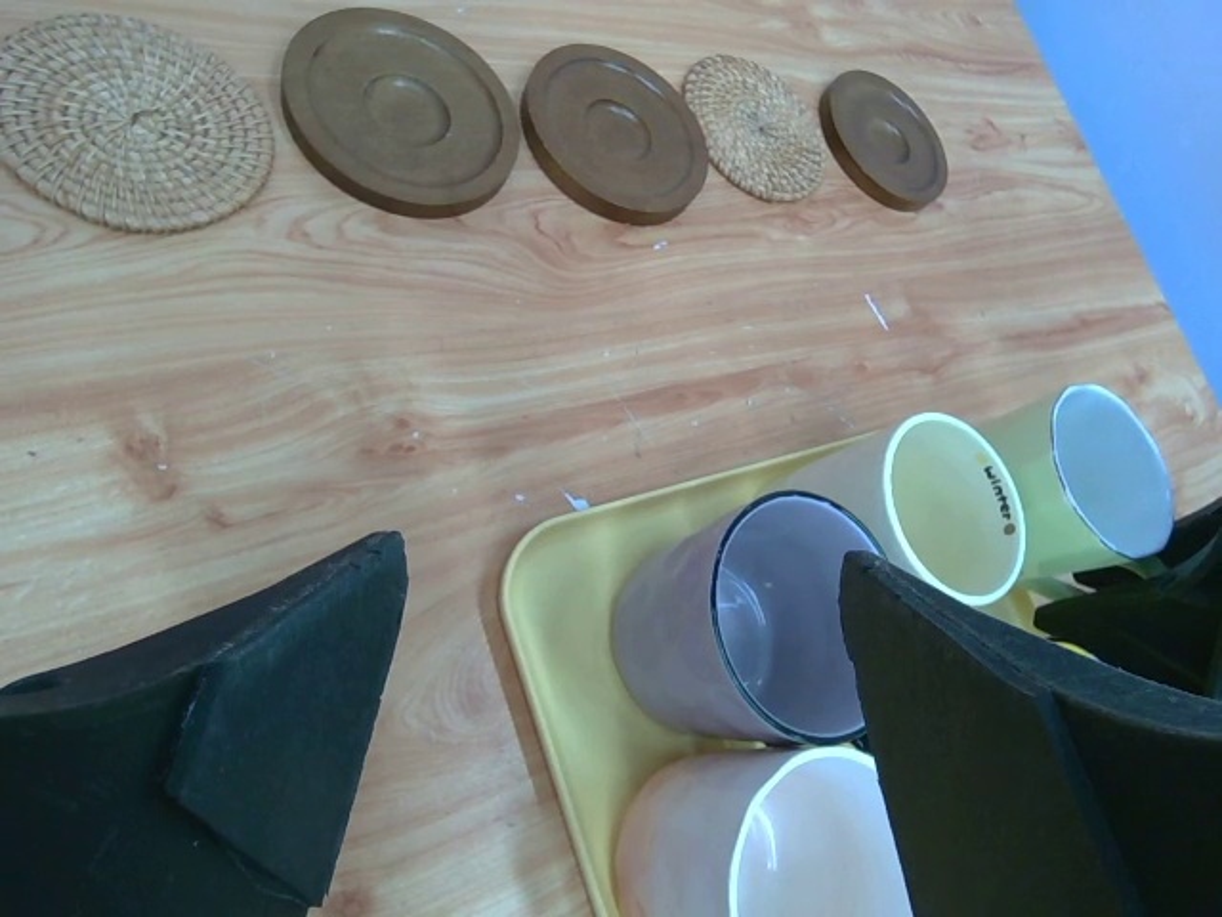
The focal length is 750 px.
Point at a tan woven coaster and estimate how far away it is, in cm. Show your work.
Position in the image: (760, 132)
Endpoints: (693, 68), (813, 188)
Span in pixels = √((813 − 693)² + (188 − 68)²) = 170 px
Physical span ≈ 10.5 cm
Depth = focal length × physical span / span in pixels = 750 × 10.5 / 170 = 46.3 cm
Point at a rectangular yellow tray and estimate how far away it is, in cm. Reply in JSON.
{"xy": [566, 572], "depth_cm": 31.7}
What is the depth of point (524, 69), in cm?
40.0
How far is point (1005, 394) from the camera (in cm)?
50.5
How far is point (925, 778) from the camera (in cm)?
10.4
